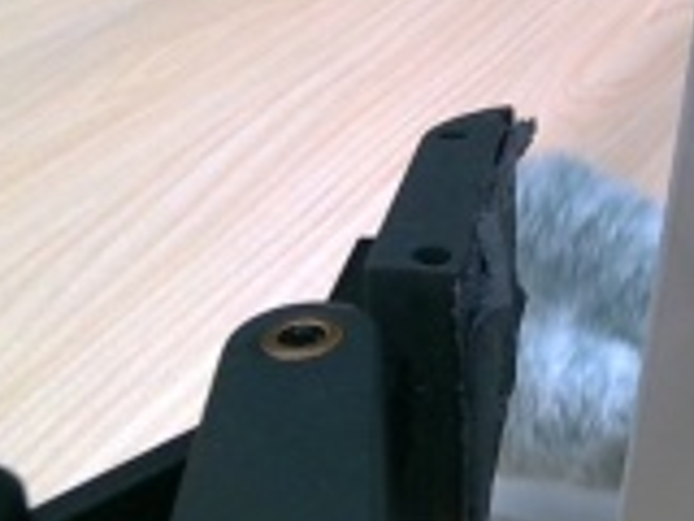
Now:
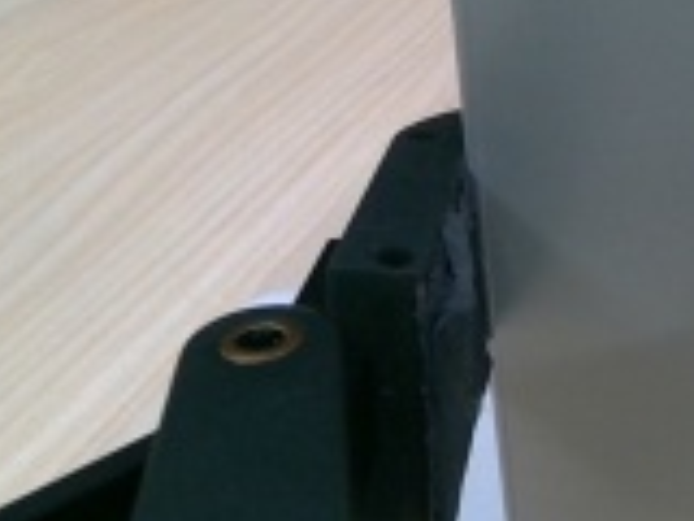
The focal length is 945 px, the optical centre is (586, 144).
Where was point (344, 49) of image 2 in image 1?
[432, 63]
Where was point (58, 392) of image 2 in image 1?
[190, 351]
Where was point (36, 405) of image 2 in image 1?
[172, 361]
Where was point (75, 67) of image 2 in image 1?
[191, 63]
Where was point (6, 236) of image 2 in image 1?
[138, 212]
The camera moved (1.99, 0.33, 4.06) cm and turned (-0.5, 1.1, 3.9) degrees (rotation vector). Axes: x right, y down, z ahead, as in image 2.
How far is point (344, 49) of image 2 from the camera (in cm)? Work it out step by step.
In image 1: (432, 63)
Lens distortion: small
Without the rotation = (432, 63) rotated by (0.5, -1.1, -3.9) degrees = (408, 66)
Disparity in x = 408 - 344 = 64 px
Pixels from centre = 408 - 586 = -178 px
Depth = (focal length * move right - pixels from centre * move ahead) / disparity = (945 * 1.99 - (-178) * 4.06) / 64 = (1880.55 - (-722.68)) / 64 = 2603.23 / 64 = 40.7 cm
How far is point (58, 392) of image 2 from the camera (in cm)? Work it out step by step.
In image 1: (190, 351)
Lens distortion: small
Without the rotation = (190, 351) rotated by (0.5, -1.1, -3.9) degrees = (184, 371)
Disparity in x = 184 - 58 = 126 px
Pixels from centre = 184 - 586 = -402 px
Depth = (focal length * move right - pixels from centre * move ahead) / disparity = (945 * 1.99 - (-402) * 4.06) / 126 = (1880.55 - (-1632.12)) / 126 = 3512.67 / 126 = 27.9 cm
